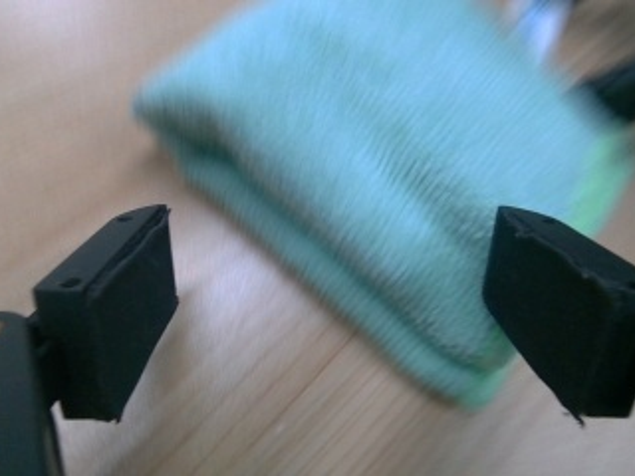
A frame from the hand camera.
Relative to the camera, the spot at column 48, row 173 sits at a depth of 0.12 metres.
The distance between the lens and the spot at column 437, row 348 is 0.11 metres.
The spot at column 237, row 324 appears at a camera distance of 0.11 metres.
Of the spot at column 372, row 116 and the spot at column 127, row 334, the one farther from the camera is the spot at column 372, row 116.
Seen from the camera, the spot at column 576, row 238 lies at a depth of 0.08 metres.
